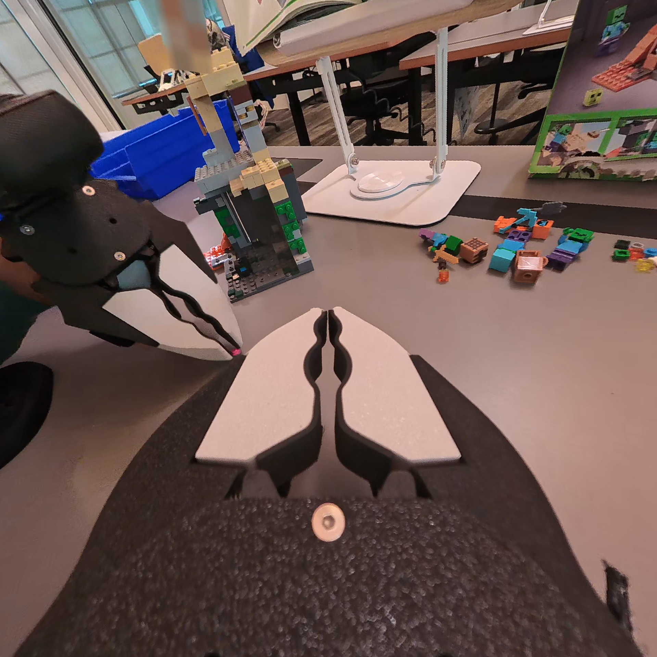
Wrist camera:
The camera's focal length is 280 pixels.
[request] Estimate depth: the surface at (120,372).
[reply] 26.4 centimeters
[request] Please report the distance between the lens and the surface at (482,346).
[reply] 19.4 centimeters
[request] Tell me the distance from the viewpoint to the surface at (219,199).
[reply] 31.3 centimeters
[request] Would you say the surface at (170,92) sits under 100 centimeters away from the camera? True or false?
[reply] false
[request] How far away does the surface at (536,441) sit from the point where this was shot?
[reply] 15.0 centimeters
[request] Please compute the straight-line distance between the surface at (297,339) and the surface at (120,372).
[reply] 25.0 centimeters
